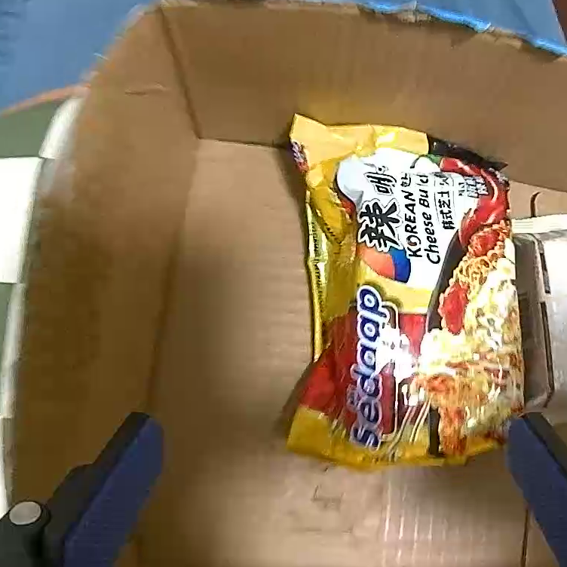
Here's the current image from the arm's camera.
**Would a 0.04 m gap between the fingers be wide enough for the small packet at 415,378?**
nope

**Horizontal centring check: should the small packet at 415,378 move left or right, with the camera held still?**
left

